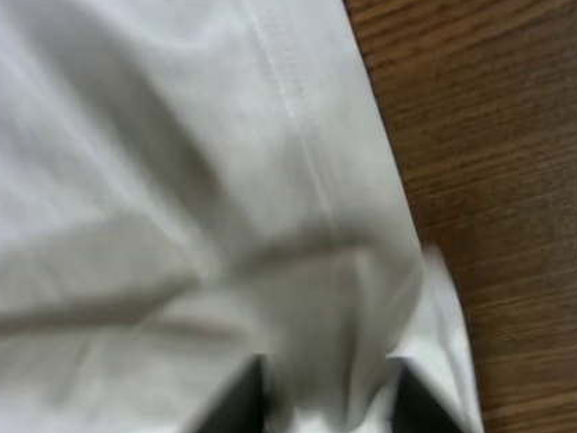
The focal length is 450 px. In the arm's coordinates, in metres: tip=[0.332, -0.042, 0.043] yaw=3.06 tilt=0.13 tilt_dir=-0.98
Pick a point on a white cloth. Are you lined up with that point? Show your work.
White cloth: at (154, 224)
Going straight down, the gripper lands at: (350, 269)
Error right in the picture ≈ -0.064 m
Error up in the picture ≈ 0.012 m
Picture right, in the arm's axes = (cos(yaw), sin(yaw)) = (cos(3.06), sin(3.06)) = (-0.997, 0.082)
Picture up, in the arm's axes = (-sin(yaw), cos(yaw)) = (-0.082, -0.997)
Move = error right × picture right + error up × picture up = -0.064 × (-0.997, 0.082) + 0.012 × (-0.082, -0.997) = (0.063, -0.017) m
New position = tip + move = (0.332, -0.042) + (0.063, -0.017) = (0.395, -0.059) m
Distance to move = √(0.063² + (-0.017)²) = 0.065 m
Lined up (within 0.02 m)? 0.065 ≥ 0.02, so no
